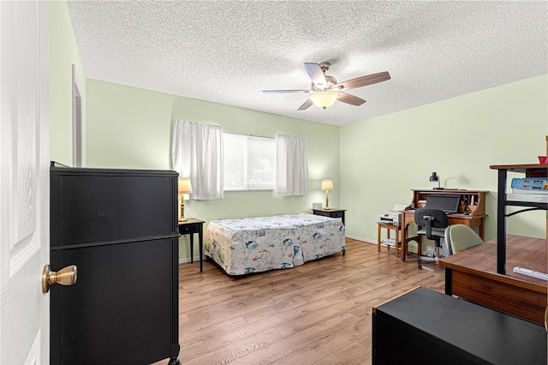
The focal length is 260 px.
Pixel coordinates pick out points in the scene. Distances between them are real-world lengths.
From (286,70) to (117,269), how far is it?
2.51m

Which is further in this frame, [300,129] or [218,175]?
[300,129]

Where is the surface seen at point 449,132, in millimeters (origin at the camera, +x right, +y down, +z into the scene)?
(2679, -763, 4008)

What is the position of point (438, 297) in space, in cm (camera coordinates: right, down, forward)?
(84, 59, 135)

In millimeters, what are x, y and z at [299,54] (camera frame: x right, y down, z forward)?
(249, -1259, 2590)

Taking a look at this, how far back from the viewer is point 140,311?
1.49 metres

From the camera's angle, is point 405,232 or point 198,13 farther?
point 405,232

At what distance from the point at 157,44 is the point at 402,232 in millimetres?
3994

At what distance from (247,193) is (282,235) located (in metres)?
1.24

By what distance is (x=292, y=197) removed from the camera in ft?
16.7

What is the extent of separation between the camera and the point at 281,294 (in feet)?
9.29

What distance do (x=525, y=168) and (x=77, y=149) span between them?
353 centimetres

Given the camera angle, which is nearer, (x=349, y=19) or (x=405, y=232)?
(x=349, y=19)

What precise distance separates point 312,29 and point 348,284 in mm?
2683

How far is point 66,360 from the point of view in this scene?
1.30m

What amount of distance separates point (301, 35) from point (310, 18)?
0.73ft

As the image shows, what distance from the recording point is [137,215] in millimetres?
1476

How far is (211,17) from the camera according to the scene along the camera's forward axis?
2.05m

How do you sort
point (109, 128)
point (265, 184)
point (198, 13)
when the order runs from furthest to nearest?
point (265, 184)
point (109, 128)
point (198, 13)

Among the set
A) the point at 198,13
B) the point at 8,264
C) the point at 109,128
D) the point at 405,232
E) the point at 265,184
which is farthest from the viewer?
the point at 265,184

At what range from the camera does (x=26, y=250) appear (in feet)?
1.74

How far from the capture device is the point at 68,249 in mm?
1275

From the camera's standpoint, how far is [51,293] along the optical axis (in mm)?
1239
